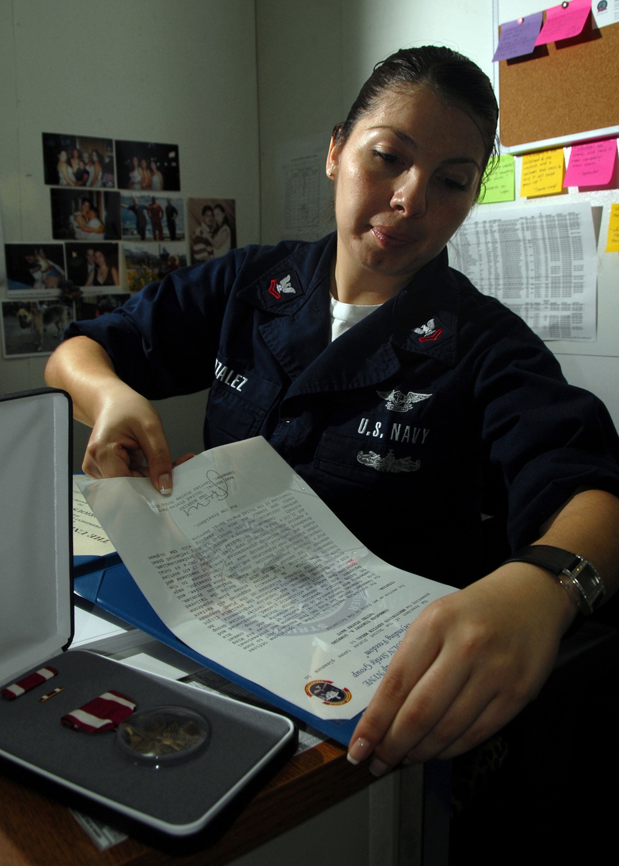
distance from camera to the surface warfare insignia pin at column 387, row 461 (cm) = 108.6
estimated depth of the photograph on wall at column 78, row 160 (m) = 1.832
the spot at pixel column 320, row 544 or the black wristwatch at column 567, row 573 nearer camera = black wristwatch at column 567, row 573
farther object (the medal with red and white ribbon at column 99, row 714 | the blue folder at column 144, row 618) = blue folder
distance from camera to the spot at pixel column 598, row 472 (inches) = 32.5
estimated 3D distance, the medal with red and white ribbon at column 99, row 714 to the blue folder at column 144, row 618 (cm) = 15.7
